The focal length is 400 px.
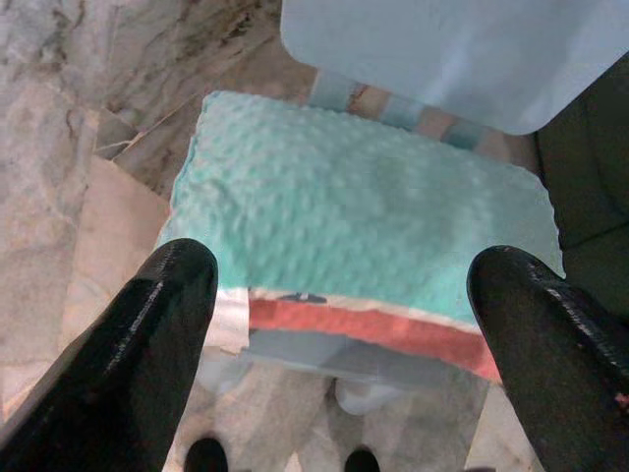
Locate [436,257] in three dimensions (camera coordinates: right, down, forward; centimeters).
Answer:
(11.2, 1.8, 37.9)

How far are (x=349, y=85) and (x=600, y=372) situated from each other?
445mm

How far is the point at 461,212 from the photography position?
1.317 feet

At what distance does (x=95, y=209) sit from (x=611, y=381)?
854 millimetres

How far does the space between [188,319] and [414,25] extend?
1.355 ft

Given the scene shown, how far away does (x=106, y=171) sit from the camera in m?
0.806

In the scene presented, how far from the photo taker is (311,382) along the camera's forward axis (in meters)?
0.750

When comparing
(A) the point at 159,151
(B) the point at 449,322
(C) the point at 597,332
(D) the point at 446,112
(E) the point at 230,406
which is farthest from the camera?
(A) the point at 159,151

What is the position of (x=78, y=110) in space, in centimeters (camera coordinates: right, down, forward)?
(-51.0, -27.1, 84.4)

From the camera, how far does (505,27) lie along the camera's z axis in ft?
1.301

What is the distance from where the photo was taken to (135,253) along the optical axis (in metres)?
0.754

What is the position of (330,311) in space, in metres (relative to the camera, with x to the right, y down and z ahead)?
(0.013, 0.078, 0.429)

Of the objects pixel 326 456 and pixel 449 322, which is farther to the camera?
pixel 326 456

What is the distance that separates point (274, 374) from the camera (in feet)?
2.416

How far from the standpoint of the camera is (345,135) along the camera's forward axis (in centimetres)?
41.0

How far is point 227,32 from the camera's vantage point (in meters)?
1.065

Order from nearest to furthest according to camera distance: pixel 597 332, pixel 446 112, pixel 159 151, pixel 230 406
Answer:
pixel 597 332 < pixel 446 112 < pixel 230 406 < pixel 159 151

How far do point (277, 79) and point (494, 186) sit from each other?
765 mm

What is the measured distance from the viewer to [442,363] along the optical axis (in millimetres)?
510

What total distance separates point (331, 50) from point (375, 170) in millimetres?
145

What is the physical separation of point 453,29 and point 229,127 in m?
0.246

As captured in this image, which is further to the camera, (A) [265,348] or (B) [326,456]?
(B) [326,456]

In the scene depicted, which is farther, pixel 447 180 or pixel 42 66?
pixel 42 66
